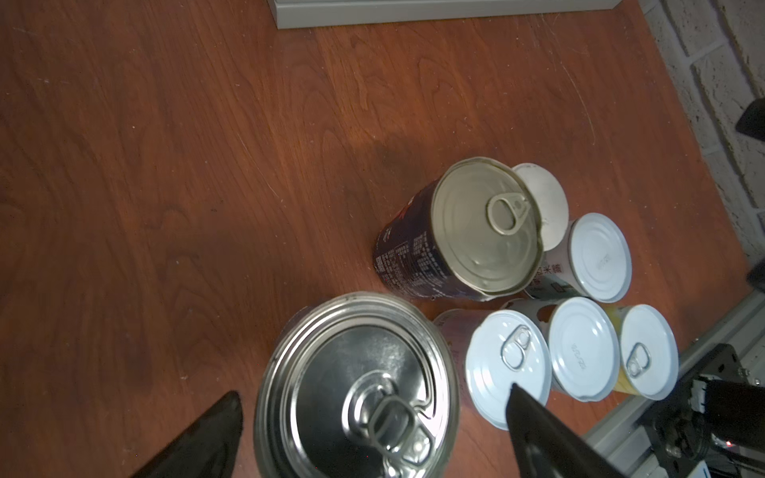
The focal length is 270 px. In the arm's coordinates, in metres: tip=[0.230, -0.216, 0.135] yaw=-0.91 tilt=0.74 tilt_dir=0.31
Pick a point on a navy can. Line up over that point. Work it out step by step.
Navy can: pixel (460, 243)
Spot straight below the gripper: (359, 390)
Offset right in the picture ~ 0.055 m
Offset up in the picture ~ 0.062 m
Picture right, in the arm's axes = (cos(yaw), sin(yaw)) = (cos(-0.91), sin(-0.91)) = (0.614, -0.790)
Picture up, in the arm's axes = (-sin(yaw), cos(yaw)) = (0.790, 0.614)
Move = offset right * picture right + offset up * picture up = 0.055 * (0.614, -0.790) + 0.062 * (0.790, 0.614) = (0.083, -0.005) m
Target = tip + move = (0.230, -0.216) + (0.083, -0.005) = (0.313, -0.221) m
Distance to move = sqrt(0.083**2 + (-0.005)**2) = 0.083 m
Lined up to begin with (within 0.02 m)? 0.083 >= 0.02, so no
